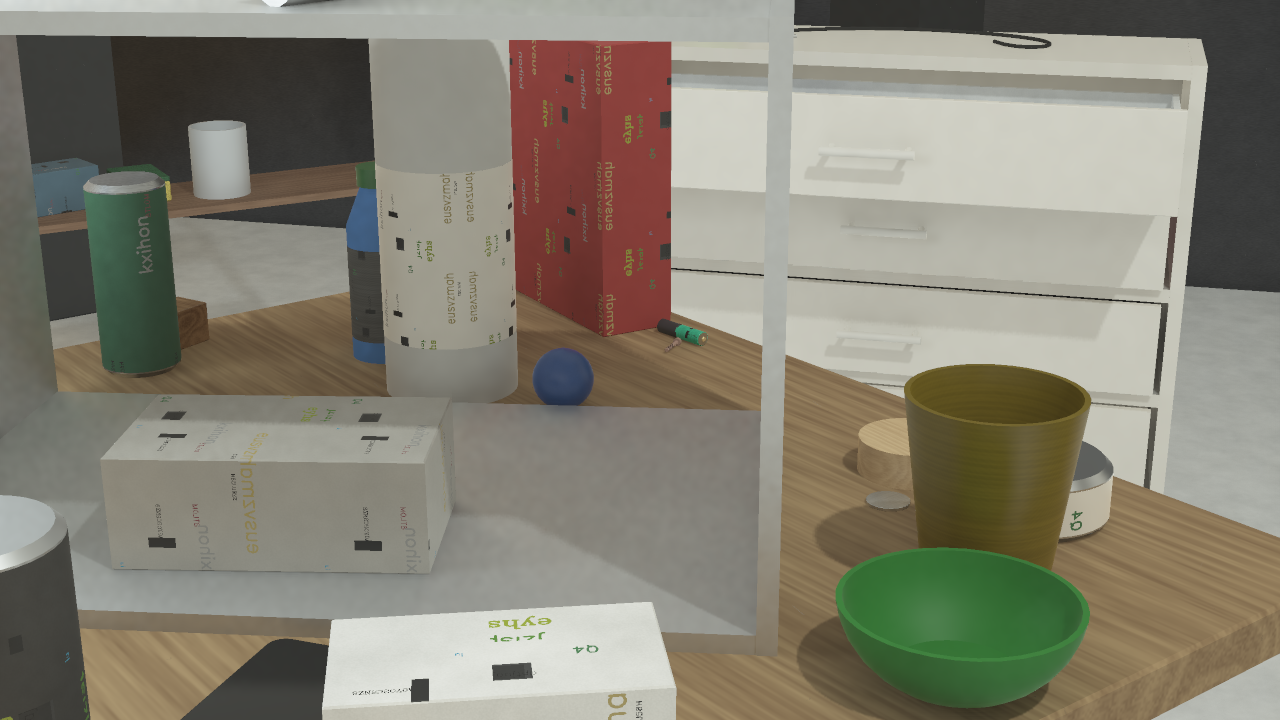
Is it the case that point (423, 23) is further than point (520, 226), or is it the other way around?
point (520, 226)

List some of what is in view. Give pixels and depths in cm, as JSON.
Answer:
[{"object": "bowl", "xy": [961, 623], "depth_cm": 80.4}, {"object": "coin", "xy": [888, 501], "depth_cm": 96.0}]

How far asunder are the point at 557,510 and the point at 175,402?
213 millimetres

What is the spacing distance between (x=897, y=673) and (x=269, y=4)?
1.296 ft

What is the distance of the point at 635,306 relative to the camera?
4.125 feet

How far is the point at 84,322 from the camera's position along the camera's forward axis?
3.498 meters

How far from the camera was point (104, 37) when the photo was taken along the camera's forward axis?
342.2 cm

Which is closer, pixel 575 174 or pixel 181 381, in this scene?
pixel 181 381

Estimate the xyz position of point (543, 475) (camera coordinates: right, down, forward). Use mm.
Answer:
(-55, 66, 976)

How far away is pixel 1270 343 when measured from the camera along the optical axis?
10.985ft

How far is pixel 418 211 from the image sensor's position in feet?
3.511

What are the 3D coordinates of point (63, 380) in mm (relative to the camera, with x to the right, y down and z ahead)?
(-393, 14, 1164)

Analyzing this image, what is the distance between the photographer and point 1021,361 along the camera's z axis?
7.266 ft

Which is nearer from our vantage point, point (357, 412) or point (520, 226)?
point (357, 412)

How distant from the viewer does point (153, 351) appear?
3.815ft

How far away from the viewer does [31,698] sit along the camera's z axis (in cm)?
66.2

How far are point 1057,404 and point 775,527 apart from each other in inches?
7.11

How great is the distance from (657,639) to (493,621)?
0.065 m
